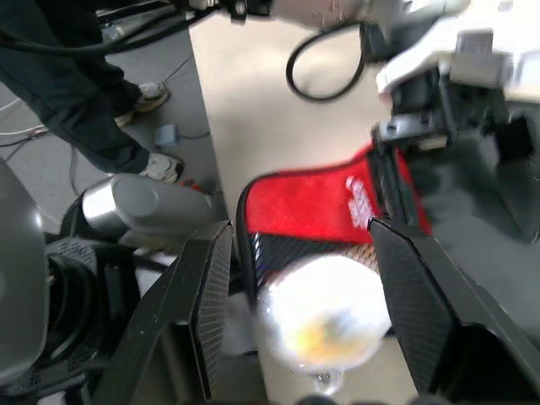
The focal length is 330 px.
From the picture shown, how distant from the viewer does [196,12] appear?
0.24 m

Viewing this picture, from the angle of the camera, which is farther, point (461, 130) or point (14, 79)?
point (14, 79)

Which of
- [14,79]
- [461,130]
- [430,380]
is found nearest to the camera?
[430,380]

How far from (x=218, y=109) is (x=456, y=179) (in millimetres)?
204

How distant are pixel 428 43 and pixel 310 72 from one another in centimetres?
15.4

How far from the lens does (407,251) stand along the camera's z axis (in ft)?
0.25

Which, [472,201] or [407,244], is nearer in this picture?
[407,244]

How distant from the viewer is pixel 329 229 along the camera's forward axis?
0.21 meters

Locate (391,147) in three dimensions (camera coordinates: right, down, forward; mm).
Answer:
(76, -34, 200)

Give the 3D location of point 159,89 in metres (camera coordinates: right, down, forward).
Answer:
(-0.390, -0.417, 1.218)

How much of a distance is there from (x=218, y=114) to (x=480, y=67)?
0.683 feet

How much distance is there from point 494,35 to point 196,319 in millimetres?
166

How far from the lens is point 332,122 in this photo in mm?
283

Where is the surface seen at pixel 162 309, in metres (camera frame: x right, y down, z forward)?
(-0.020, 0.021, 0.064)

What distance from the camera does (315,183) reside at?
226 millimetres

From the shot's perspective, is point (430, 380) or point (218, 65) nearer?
point (430, 380)

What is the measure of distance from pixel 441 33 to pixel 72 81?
93.4 centimetres

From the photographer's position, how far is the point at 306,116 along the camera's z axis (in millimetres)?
290

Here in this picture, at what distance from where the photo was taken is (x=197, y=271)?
0.07 meters

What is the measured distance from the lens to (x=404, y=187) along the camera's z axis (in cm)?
19.9

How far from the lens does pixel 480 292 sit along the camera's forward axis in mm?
65

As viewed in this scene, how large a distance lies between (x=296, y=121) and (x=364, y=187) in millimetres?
102

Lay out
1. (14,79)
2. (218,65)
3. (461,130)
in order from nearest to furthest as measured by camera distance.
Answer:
(461,130), (218,65), (14,79)
